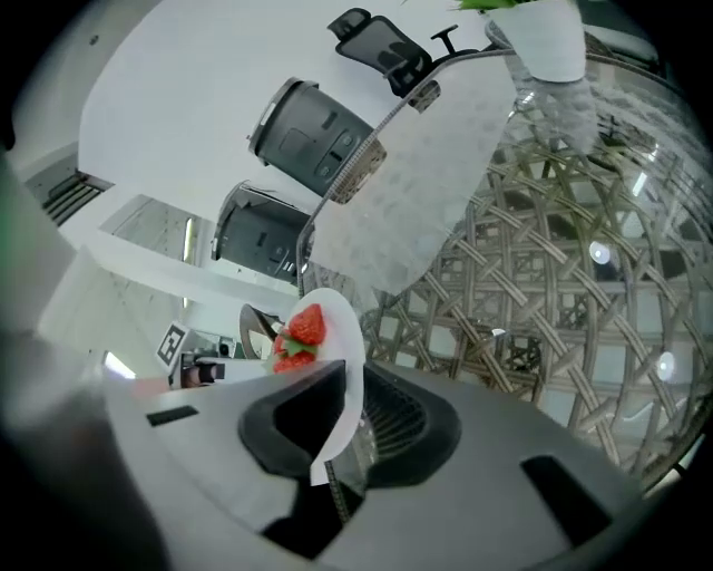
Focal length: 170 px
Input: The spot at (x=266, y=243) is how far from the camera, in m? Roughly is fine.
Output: 1.15 m.
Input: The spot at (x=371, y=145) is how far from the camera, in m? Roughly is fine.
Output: 0.31 m.
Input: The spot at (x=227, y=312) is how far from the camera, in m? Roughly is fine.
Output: 1.36 m.
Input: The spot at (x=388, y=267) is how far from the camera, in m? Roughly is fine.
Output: 0.19 m.
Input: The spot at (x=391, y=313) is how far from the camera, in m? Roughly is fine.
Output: 0.17 m.
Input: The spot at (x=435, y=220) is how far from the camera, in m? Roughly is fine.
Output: 0.16 m.
